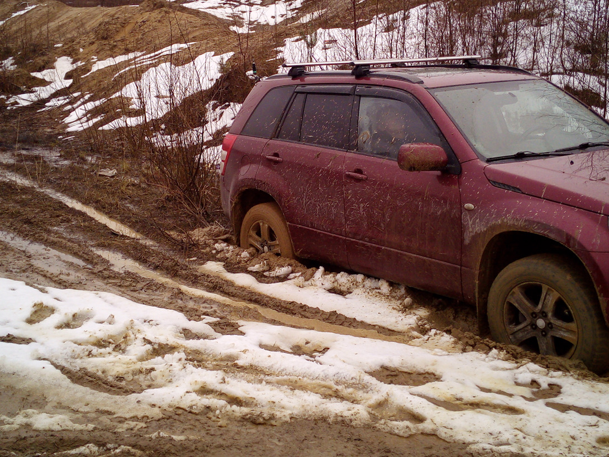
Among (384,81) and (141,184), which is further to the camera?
(141,184)

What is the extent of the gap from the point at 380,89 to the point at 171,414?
287 centimetres

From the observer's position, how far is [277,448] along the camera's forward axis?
10.9 feet

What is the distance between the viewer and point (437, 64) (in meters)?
6.35

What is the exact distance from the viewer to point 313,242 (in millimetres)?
5619

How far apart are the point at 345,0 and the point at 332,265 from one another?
18.7 metres

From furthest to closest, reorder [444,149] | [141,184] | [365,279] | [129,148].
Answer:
[129,148] → [141,184] → [365,279] → [444,149]

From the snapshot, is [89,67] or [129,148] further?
[89,67]

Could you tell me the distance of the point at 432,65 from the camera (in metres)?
6.40

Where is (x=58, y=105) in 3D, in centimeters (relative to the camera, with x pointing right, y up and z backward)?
(-682, 341, -1824)

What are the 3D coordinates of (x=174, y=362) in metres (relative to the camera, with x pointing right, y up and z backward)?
(-0.81, -0.82, -4.18)

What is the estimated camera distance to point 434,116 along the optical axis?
466 centimetres

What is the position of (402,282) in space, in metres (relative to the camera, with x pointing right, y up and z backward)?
(0.73, -0.40, -4.99)

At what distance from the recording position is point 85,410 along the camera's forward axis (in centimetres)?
364

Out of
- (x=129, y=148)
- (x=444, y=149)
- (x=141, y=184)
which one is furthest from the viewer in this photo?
(x=129, y=148)

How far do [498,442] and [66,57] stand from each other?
22347 millimetres

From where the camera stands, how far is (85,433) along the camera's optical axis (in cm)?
340

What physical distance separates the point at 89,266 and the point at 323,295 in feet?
7.81

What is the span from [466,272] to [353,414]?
1.33 m

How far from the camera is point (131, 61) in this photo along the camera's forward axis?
16724 mm

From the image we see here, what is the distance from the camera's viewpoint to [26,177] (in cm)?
1013

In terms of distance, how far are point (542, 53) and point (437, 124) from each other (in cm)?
736

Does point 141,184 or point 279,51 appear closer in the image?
point 141,184
